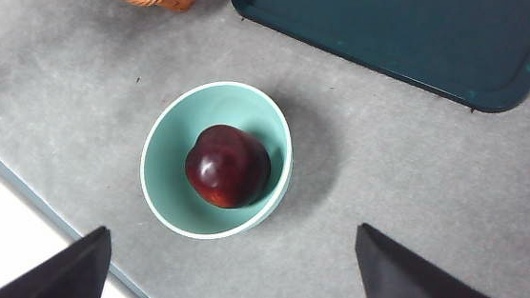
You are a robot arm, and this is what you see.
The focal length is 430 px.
**What's the camera depth reading for the teal ceramic bowl seen at (171, 195)? Use centimetres. Just the number.**
33.5

**Test: the round dark maroon plum seen at (226, 167) width greater than 10 cm? Yes or no?**
No.

**Camera distance of the round dark maroon plum seen at (226, 167)? Use centimetres. Just the number.**
30.0

